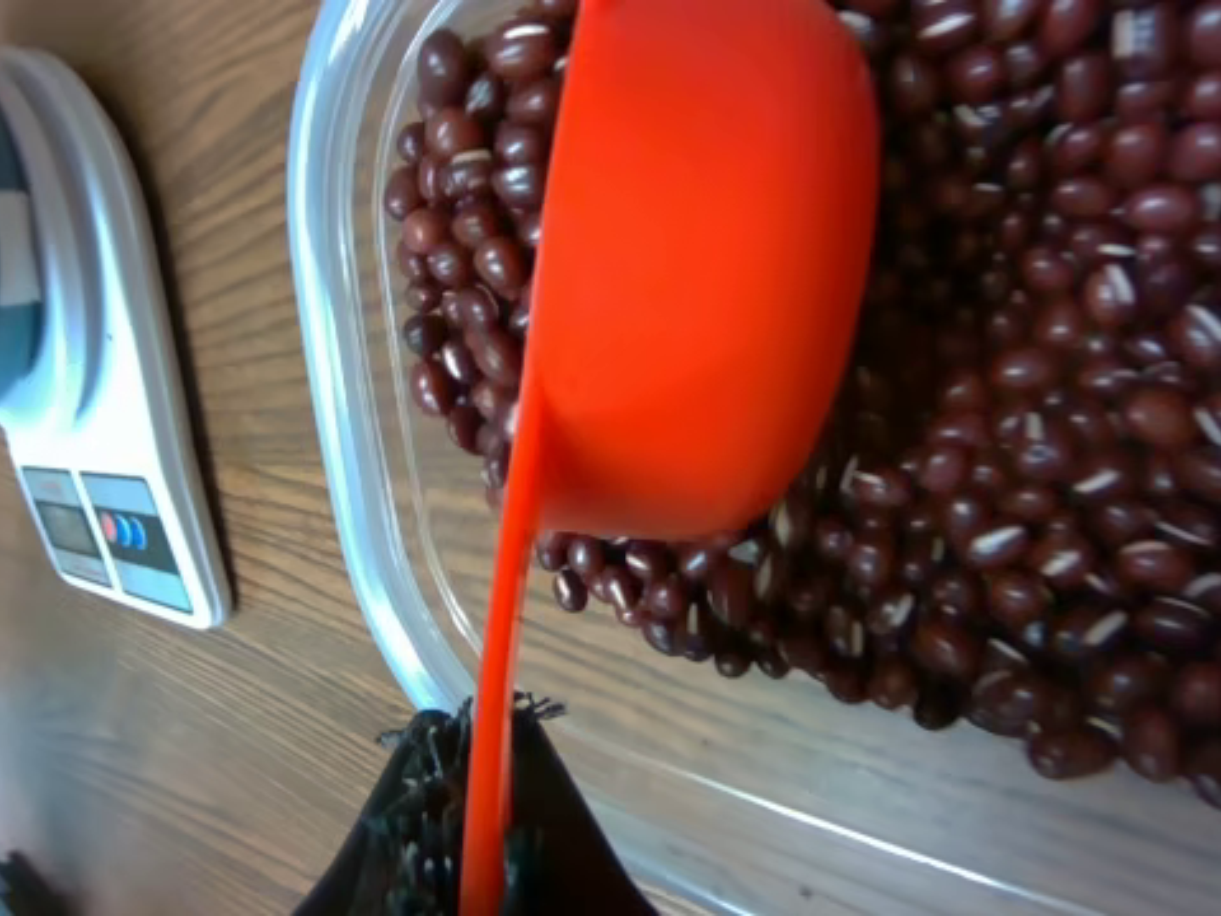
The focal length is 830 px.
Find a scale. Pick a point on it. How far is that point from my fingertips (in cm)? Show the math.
Where the fingertips would meet: at (495, 757), depth ≈ 9.5 cm
Scale: at (92, 410), depth ≈ 30.5 cm
Ahead = object depth - fingertip depth = 30.5 - 9.5 = 21.0 cm
Right of the fingertips ≈ -15.0 cm
Down from the fingertips ≈ -5.1 cm
Distance = √(ahead² + right² + down²) = √(21.0² + (-15.0)² + (-5.1)²) = 26.3 cm
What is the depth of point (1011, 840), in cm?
13.9
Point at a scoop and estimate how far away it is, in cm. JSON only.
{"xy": [710, 204], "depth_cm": 8.4}
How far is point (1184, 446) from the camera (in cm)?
8.7
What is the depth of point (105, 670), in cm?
43.0
